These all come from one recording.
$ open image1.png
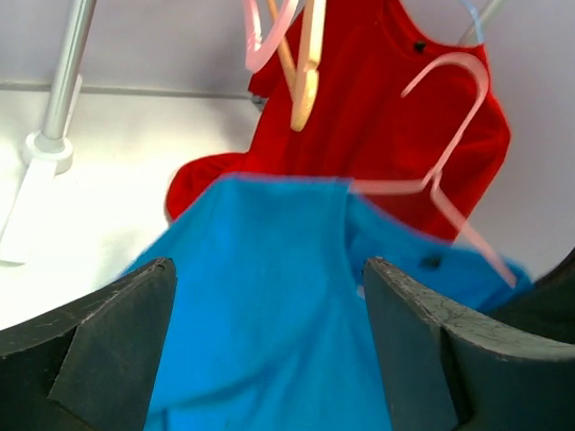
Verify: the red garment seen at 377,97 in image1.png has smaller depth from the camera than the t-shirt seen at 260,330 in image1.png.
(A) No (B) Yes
(A) No

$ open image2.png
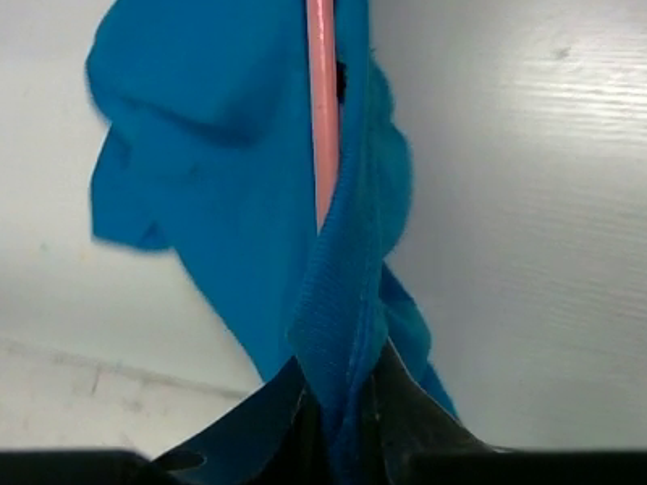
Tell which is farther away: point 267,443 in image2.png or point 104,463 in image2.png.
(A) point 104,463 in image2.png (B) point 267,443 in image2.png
(B) point 267,443 in image2.png

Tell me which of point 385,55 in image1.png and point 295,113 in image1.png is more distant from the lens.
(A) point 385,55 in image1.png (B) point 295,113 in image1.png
(A) point 385,55 in image1.png

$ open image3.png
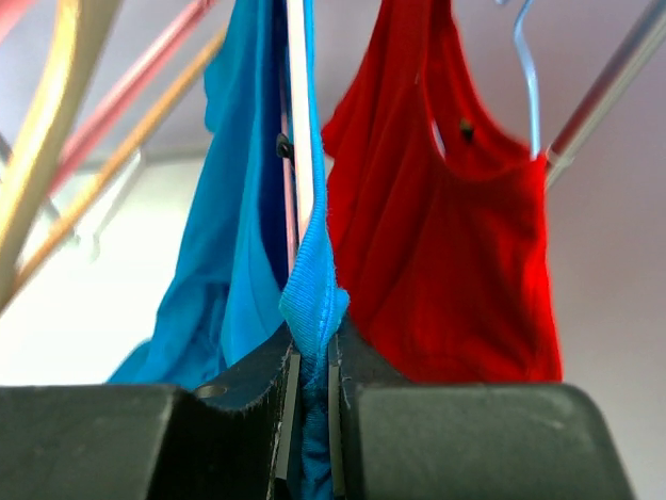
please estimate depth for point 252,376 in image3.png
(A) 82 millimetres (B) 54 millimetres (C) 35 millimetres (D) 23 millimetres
(A) 82 millimetres

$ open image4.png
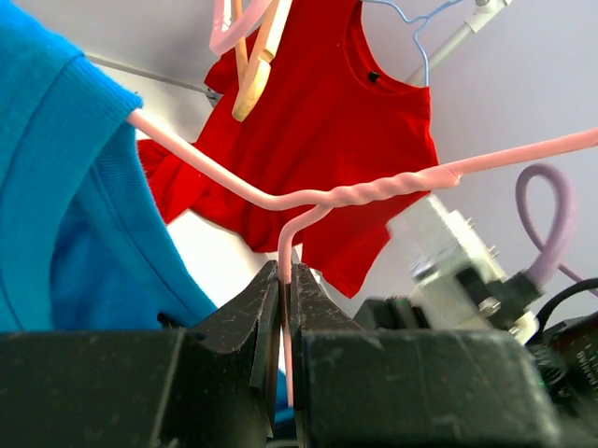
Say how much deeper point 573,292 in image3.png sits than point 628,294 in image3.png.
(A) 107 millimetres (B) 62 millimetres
(B) 62 millimetres

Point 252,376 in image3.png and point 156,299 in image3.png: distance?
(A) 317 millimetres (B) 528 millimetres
(B) 528 millimetres

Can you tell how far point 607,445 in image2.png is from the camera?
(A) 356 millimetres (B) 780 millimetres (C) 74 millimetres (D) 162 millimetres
(A) 356 millimetres

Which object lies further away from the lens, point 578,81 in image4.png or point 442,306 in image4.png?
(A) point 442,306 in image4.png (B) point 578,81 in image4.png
(B) point 578,81 in image4.png

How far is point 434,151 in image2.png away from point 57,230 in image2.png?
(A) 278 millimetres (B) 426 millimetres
(A) 278 millimetres

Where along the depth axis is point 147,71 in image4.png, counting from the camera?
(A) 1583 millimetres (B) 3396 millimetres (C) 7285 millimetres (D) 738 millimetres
(D) 738 millimetres

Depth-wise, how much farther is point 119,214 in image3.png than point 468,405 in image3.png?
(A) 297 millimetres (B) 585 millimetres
(B) 585 millimetres

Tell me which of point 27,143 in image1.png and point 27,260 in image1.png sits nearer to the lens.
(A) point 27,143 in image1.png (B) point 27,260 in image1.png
(B) point 27,260 in image1.png

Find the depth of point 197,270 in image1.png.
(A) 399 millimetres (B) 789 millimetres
(A) 399 millimetres

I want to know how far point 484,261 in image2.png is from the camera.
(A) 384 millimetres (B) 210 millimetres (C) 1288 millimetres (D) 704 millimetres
(A) 384 millimetres

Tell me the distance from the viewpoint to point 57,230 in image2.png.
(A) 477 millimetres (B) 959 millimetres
(A) 477 millimetres

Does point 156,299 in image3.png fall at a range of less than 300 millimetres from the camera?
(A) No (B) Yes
(A) No

